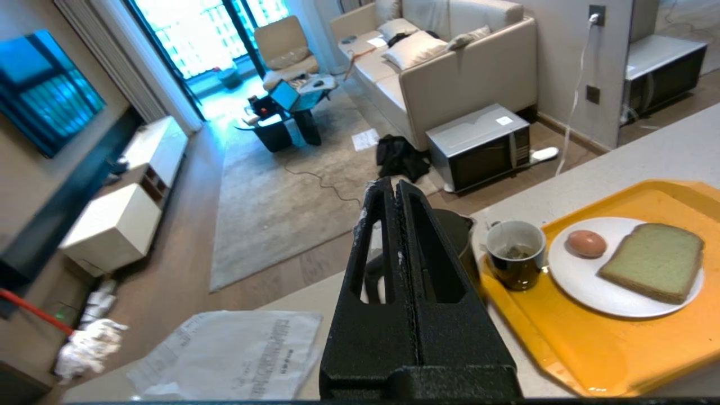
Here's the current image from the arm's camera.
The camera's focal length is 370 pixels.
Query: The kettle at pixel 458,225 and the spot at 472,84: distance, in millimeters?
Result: roughly 1784 millimeters
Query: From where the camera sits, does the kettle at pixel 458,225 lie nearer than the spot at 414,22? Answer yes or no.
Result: Yes.
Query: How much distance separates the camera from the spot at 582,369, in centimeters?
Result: Estimated at 49.8 centimeters.
